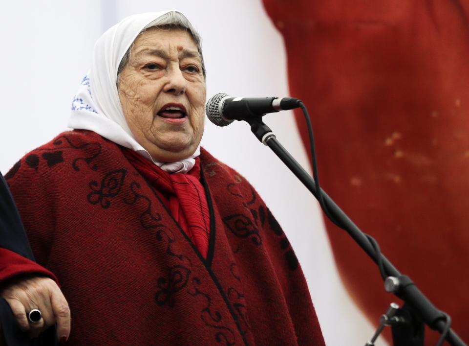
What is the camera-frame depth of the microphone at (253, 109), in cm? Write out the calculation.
Edges: (205, 107), (300, 107)
True size across the view ≈ 15.3 cm
Apparent size = 300 - 205 = 95 px
Focal length ≈ 2340 px
Distance = focal length × true size / apparent size = 2340 × 15.3 / 95 = 376.9 cm
